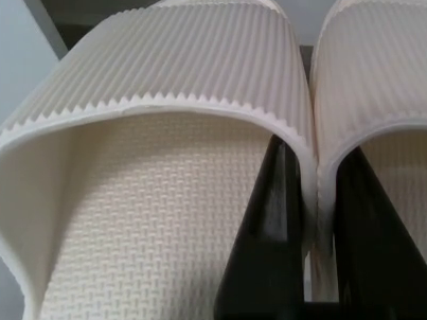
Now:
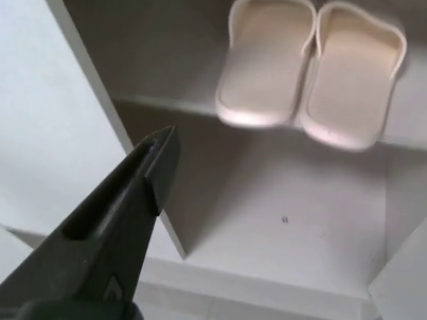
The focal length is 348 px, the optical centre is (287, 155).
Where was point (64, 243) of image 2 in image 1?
on the gripper
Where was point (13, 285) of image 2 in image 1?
on the gripper
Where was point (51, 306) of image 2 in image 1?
on the gripper
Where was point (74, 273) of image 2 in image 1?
on the gripper
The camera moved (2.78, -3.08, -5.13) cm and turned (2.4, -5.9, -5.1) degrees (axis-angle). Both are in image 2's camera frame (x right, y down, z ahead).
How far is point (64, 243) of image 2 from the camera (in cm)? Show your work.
Same point in image 1: it moves with the camera, so can't triangulate
Depth ≈ 7.5 cm
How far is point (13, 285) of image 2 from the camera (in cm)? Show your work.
Same point in image 1: it moves with the camera, so can't triangulate
Depth ≈ 6.6 cm
